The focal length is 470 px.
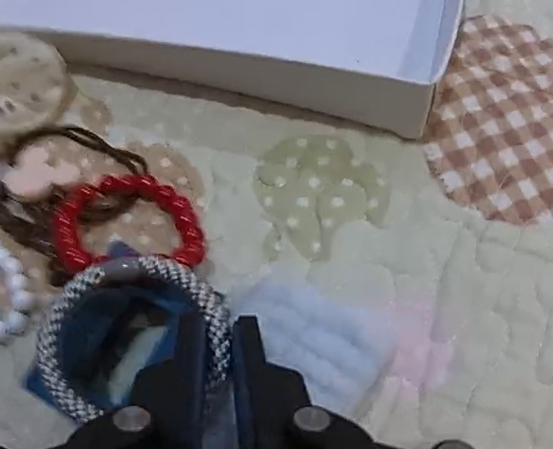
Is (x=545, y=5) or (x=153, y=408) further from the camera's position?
(x=545, y=5)

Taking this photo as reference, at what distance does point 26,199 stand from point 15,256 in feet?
0.088

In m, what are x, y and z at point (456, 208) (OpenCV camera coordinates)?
(0.074, -0.006, 0.179)

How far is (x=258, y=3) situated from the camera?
0.242m

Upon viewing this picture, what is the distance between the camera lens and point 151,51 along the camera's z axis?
20.0 centimetres

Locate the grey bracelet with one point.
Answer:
[74,292]

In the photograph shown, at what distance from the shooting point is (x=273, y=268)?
17.5 cm

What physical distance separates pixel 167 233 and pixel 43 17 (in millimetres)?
200

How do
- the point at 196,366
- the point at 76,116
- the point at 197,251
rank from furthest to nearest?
1. the point at 76,116
2. the point at 197,251
3. the point at 196,366

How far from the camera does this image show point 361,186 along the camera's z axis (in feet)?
0.616

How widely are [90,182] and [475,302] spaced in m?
0.172

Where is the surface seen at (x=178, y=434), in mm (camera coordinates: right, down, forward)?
(-16, 36, 72)

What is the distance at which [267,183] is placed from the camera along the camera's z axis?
0.629ft

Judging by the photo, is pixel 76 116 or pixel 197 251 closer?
pixel 197 251

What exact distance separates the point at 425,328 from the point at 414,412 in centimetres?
3.0

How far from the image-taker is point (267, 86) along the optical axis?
198mm

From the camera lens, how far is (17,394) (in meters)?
0.159

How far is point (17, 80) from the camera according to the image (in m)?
0.201
